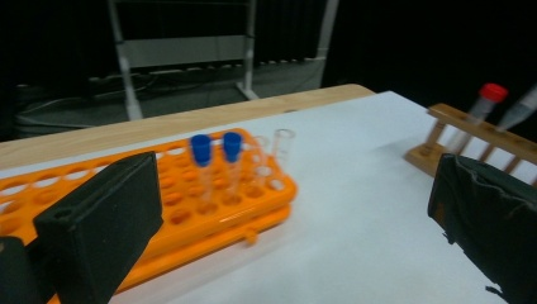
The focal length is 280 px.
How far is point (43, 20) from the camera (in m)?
1.262
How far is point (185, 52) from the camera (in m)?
1.665
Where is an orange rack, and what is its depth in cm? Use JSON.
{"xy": [198, 231], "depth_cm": 21.9}
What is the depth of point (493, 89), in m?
0.297
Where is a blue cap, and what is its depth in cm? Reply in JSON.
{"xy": [200, 142], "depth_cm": 18.8}
